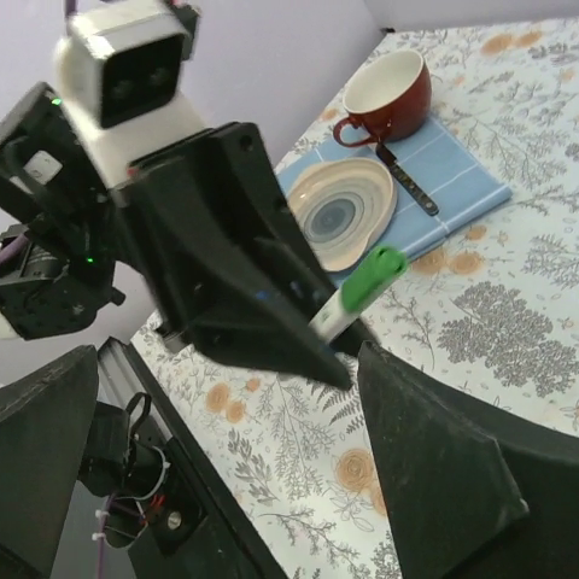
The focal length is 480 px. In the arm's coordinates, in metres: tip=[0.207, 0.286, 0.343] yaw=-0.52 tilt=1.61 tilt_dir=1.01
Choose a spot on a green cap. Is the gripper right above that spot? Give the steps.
Green cap: pixel (384, 264)
Going straight down, the gripper lands at: (506, 568)
Gap right in the image ≈ 0.052 m, ignoring height (the point only appears left of the landing spot because of the viewpoint)
Gap up in the image ≈ 0.016 m
Image right, in the arm's axes = (cos(yaw), sin(yaw)) = (cos(-0.52), sin(-0.52)) = (0.868, -0.497)
Image up, in the arm's axes = (-sin(yaw), cos(yaw)) = (0.497, 0.868)
Move = gap right × image right + gap up × image up = 0.052 × (0.868, -0.497) + 0.016 × (0.497, 0.868) = (0.053, -0.012) m
Target = tip + move = (0.207, 0.286) + (0.053, -0.012) = (0.260, 0.274) m
Distance to move = √(0.053² + (-0.012)²) = 0.054 m
Lined up (within 0.02 m)? 0.054 ≥ 0.02, so no
